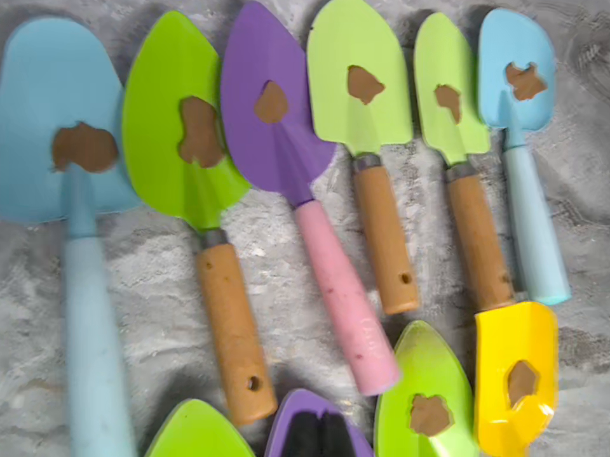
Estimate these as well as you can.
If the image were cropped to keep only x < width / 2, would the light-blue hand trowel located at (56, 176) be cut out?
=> no
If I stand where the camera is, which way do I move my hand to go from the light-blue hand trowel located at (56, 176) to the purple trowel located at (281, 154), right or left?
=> right
